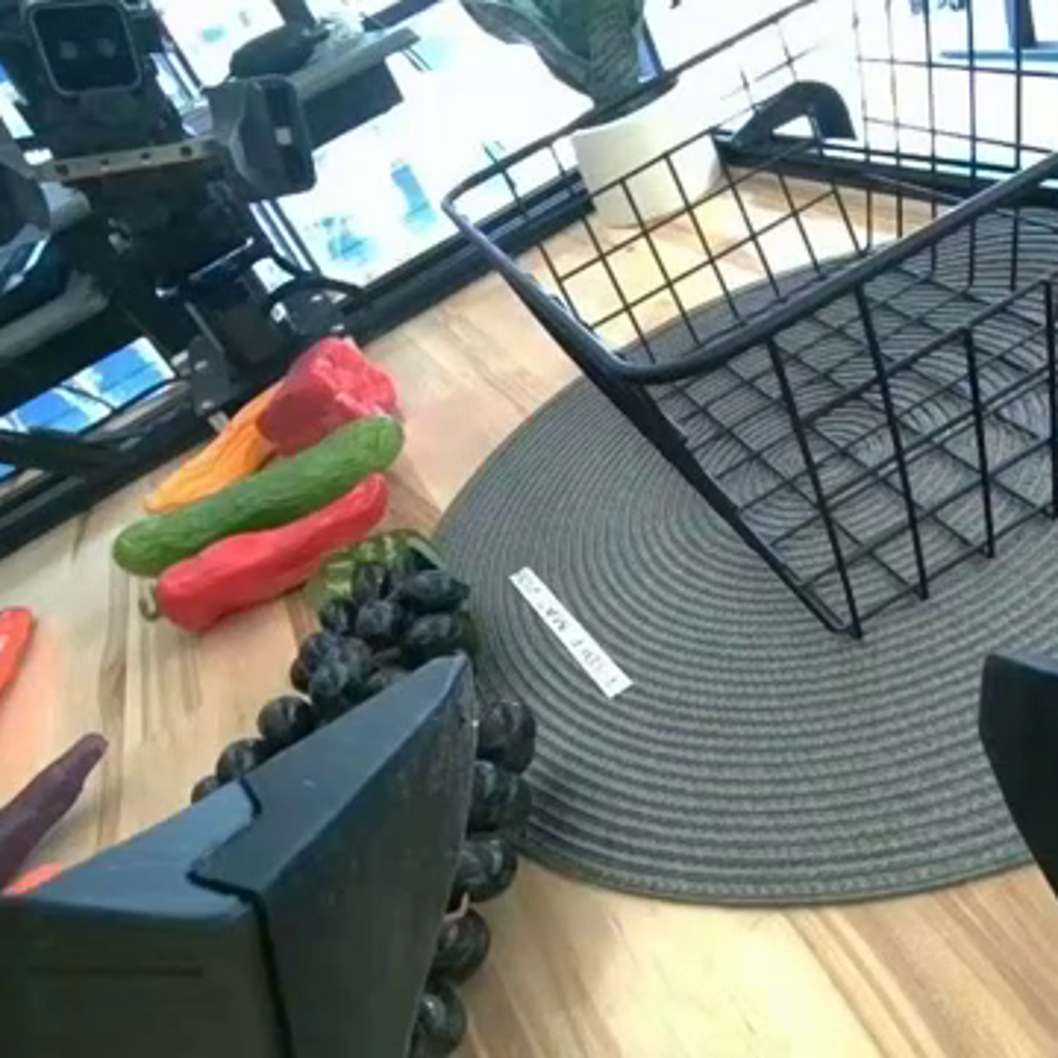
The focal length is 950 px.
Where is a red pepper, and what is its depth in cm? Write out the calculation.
Position in the image: (257, 562)
Edges: (162, 609), (386, 505)
Span in pixels = sqrt((386 - 162)^2 + (609 - 505)^2) = 247 px
Actual span: about 11.8 cm
Depth = focal length * actual span / span in pixels = 950 * 11.8 / 247 = 45.4 cm
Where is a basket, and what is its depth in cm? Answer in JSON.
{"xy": [812, 351], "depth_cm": 45.7}
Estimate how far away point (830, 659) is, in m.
0.307
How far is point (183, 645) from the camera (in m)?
0.477
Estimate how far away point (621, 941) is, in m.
0.259
